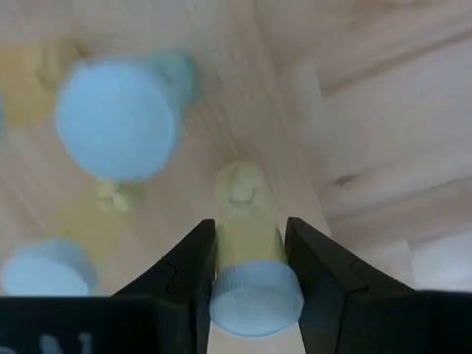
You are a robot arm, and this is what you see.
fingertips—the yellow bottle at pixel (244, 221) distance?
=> 1.2 centimetres
